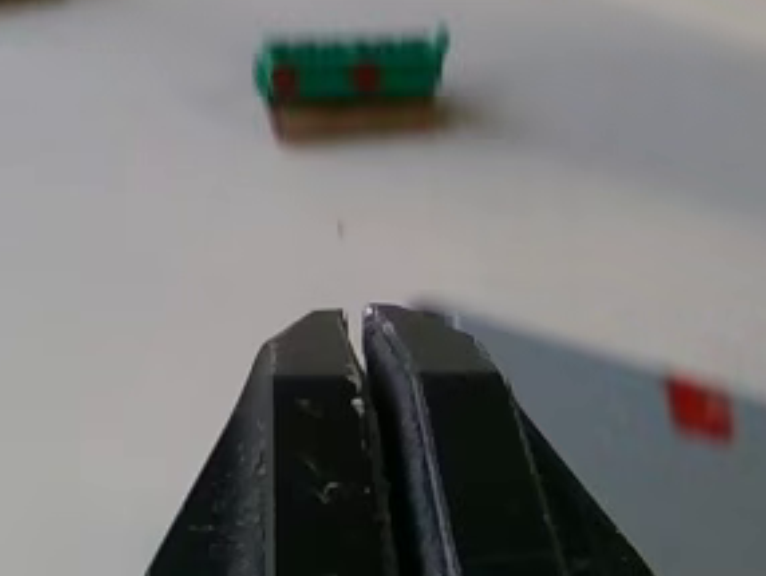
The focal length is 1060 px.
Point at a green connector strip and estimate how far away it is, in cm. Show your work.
Location: (301, 68)
Opposite edges: (255, 75), (439, 63)
Size in the image = √((439 − 255)² + (75 − 63)²) = 184 px
Physical size ≈ 4.6 cm
Depth = focal length × physical size / size in the image = 1060 × 4.6 / 184 = 26.5 cm
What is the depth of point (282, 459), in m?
0.069
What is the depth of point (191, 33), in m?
0.279
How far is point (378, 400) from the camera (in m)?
0.080
